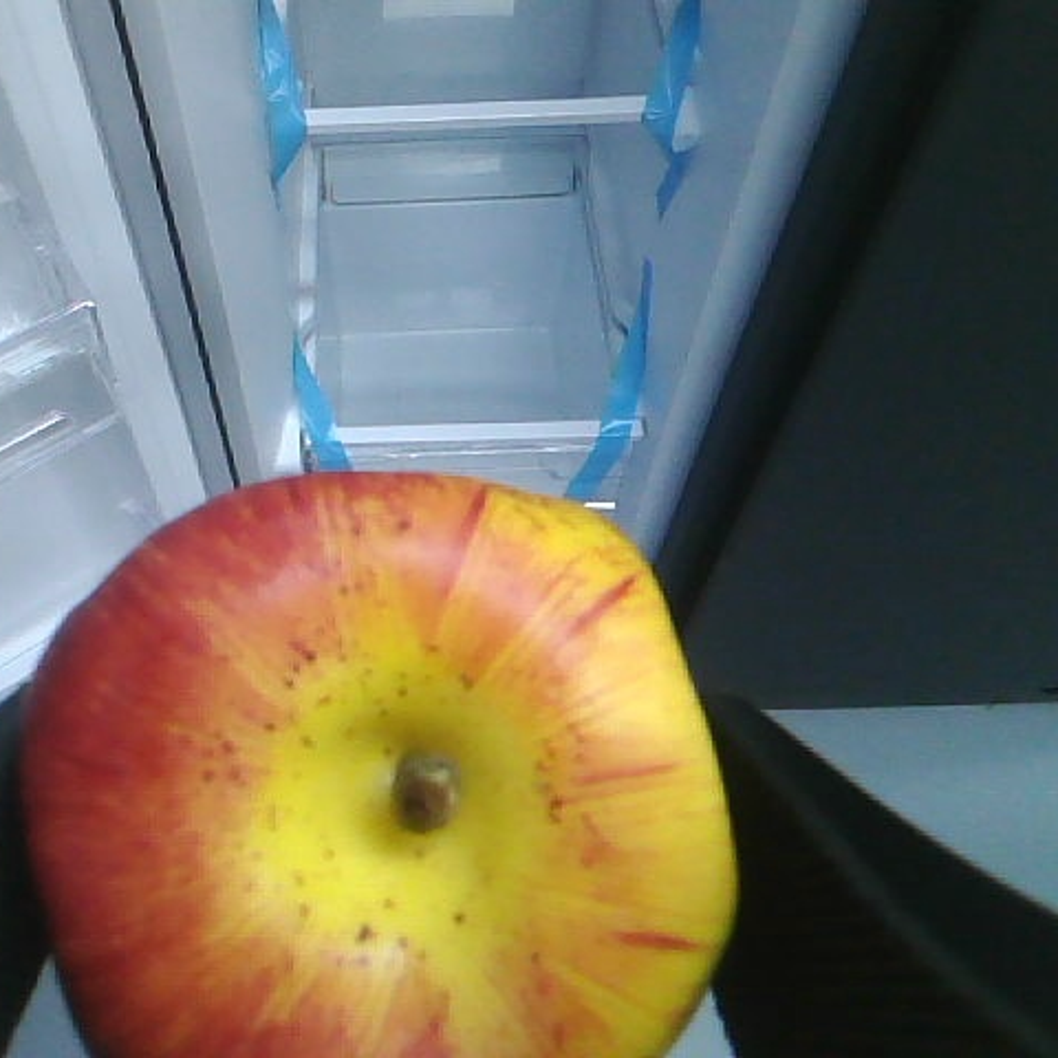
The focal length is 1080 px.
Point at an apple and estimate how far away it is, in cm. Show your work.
Pixel: (373, 792)
Opposite edges: (23, 765), (715, 765)
Apparent size = 715 - 23 = 692 px
Real size ~ 6.2 cm
Depth = focal length * real size / apparent size = 1080 * 6.2 / 692 = 9.7 cm
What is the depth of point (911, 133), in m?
0.55
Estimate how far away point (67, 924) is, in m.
0.09
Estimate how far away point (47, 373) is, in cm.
49.8
